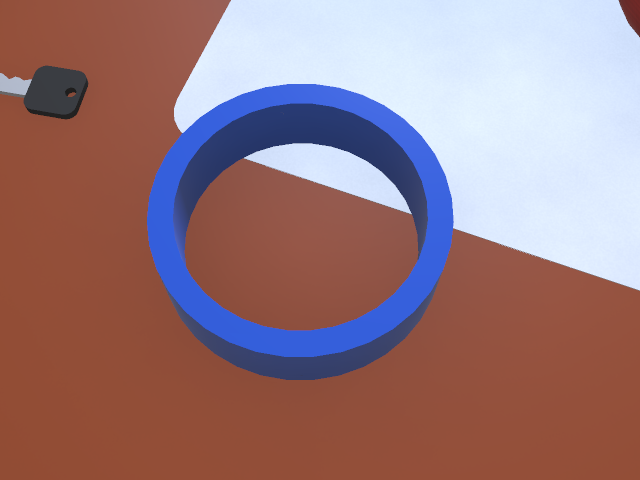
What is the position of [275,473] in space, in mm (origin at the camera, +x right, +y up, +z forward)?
(-13, -67, 231)

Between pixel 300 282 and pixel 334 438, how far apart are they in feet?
0.17

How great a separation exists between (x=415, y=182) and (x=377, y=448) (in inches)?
3.21

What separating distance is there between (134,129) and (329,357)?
113mm

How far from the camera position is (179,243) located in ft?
0.81

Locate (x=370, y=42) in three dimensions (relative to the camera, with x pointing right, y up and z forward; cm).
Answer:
(1.9, 7.3, 29.6)

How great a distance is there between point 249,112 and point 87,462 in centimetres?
11.6

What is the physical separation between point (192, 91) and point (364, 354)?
0.12 meters

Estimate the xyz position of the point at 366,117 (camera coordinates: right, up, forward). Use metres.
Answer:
(0.015, 0.039, 0.254)

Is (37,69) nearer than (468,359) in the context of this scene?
No

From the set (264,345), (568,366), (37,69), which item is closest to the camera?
(264,345)

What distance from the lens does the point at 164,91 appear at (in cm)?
28.7

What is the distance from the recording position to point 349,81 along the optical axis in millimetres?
289

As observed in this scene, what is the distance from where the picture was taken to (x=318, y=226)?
0.26 meters

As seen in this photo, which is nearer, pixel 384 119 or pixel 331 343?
pixel 331 343

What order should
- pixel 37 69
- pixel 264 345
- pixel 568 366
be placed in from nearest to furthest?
pixel 264 345, pixel 568 366, pixel 37 69

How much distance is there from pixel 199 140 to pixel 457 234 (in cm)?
8.9

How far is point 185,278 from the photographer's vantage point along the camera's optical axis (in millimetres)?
230

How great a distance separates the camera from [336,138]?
271 mm

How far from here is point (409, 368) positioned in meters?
0.24

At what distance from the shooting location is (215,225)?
10.40 inches

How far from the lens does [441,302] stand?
0.25 m

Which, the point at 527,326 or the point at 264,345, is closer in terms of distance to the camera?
the point at 264,345
